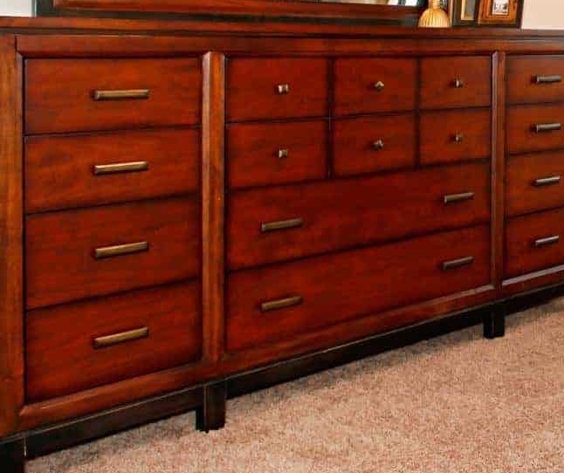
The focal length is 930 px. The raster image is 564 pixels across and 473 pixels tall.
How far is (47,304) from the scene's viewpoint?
203 cm

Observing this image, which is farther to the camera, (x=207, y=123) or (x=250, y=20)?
(x=250, y=20)

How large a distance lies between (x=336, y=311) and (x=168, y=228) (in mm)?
621

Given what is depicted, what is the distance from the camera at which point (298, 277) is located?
2.49 meters

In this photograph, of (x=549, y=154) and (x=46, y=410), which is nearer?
(x=46, y=410)

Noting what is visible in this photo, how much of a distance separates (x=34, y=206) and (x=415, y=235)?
4.01 feet

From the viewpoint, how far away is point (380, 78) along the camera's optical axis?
102 inches

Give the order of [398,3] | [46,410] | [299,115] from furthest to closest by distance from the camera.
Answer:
[398,3] → [299,115] → [46,410]

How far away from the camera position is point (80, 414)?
2110 mm

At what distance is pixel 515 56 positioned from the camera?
2998 millimetres

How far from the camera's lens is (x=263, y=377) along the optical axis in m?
2.45

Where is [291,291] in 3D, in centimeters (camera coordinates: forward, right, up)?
(249, 2, -14)

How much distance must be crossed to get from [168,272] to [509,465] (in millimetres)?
905

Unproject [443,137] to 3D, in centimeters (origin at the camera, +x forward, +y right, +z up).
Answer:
(281, 49, 30)

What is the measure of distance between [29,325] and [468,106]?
1.53m

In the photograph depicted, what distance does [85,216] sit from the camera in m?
2.06

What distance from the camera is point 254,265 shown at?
7.84 ft

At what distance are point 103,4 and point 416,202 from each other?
1.06m

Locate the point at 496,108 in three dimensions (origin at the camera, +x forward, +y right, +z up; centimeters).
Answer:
(295, 68, 41)

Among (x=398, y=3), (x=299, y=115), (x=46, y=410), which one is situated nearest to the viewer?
(x=46, y=410)

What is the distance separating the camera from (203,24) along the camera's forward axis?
85.9 inches

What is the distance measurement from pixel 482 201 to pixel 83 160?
56.1 inches

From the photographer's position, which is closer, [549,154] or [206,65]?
[206,65]
